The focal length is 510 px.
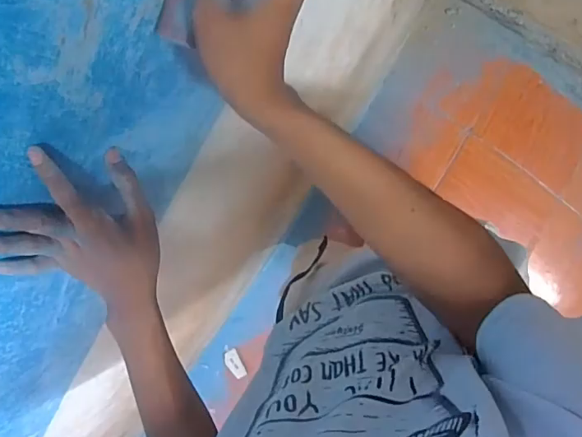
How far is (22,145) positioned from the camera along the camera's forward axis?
0.971ft

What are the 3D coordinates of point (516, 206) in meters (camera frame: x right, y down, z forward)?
(0.684, -0.035, 1.421)

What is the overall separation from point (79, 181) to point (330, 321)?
26.2 centimetres

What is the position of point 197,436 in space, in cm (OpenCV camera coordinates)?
(-7.8, 19.7, 42.1)

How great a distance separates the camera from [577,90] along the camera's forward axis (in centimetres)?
132.8

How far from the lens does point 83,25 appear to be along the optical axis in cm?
28.2

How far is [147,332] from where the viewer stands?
40.8cm

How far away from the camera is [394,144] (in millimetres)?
1484

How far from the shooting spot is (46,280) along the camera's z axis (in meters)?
0.43

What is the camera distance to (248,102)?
0.34 meters

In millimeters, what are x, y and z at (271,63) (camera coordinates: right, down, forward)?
(-12, -108, 344)

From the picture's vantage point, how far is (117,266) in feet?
1.31

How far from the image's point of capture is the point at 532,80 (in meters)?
1.40
